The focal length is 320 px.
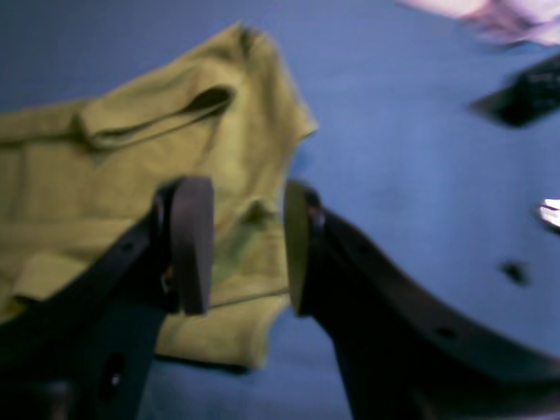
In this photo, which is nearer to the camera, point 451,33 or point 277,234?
point 277,234

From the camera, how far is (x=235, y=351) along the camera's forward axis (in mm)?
197

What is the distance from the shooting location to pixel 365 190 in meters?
0.242

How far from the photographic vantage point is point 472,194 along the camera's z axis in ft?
0.770

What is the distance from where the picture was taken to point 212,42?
274mm

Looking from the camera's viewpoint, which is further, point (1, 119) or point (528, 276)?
point (1, 119)

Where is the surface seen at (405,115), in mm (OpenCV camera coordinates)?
(96, -73, 260)

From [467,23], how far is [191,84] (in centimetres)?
23.8

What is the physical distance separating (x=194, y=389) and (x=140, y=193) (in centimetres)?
14.9

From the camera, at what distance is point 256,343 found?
0.640 feet

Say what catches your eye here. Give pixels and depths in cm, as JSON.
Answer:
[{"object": "t-shirt", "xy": [46, 192], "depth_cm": 25.1}, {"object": "dark remote", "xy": [548, 87], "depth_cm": 24.5}]

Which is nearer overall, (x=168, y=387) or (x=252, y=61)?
(x=168, y=387)

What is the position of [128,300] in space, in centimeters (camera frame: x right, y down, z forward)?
(-3.4, 2.0, 6.9)

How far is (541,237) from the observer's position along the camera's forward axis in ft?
0.726

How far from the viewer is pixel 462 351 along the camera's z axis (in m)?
0.052

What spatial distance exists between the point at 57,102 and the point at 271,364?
29.9 centimetres

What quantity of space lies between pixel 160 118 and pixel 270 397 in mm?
230

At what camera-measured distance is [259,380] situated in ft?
0.664
